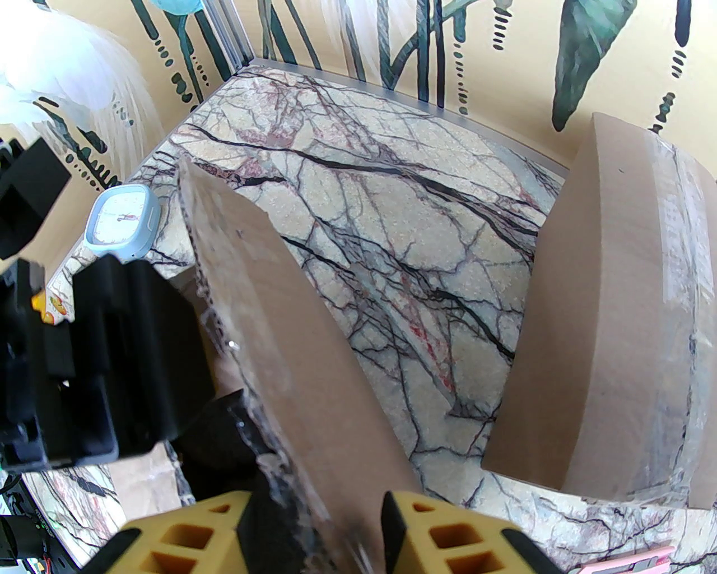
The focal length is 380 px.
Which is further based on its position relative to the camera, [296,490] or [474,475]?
[474,475]

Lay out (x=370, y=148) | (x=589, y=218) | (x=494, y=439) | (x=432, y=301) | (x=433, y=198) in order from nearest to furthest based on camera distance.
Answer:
(x=589, y=218), (x=494, y=439), (x=432, y=301), (x=433, y=198), (x=370, y=148)

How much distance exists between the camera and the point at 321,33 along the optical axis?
0.43 metres

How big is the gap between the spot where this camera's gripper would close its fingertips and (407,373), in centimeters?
22.5

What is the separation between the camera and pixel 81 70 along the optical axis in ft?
1.20

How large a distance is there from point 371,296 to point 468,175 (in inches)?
6.77

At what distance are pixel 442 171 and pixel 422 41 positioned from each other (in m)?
0.17

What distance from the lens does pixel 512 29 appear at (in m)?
0.26

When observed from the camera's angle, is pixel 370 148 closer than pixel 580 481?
No

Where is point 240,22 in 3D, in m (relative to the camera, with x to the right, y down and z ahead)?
(-0.137, -0.446, 0.491)

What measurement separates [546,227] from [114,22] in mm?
595

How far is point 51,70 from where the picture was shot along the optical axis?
0.33 metres

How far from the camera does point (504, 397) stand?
266 mm

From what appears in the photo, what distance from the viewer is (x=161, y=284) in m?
0.12

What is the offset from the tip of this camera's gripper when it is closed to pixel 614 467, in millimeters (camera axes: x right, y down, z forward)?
(123, 27, 16)

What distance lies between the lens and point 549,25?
0.23 meters

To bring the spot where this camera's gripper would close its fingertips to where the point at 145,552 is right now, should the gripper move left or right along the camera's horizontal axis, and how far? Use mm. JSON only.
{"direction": "left", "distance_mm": 36}

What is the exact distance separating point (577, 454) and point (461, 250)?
245 millimetres

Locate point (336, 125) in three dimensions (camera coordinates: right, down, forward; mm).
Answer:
(17, -201, 426)

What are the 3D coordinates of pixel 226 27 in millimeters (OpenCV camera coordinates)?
(-162, -442, 494)

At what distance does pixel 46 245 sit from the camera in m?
0.47

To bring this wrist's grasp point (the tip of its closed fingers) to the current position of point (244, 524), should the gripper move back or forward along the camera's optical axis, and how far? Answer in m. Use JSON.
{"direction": "back", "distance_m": 0.021}

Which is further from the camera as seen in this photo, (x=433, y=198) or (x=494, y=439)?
(x=433, y=198)

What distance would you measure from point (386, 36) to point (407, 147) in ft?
0.50

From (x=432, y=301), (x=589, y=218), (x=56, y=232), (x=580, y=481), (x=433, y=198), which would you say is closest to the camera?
(x=580, y=481)

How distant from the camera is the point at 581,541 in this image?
205 millimetres

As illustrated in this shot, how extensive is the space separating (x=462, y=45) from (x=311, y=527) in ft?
1.43
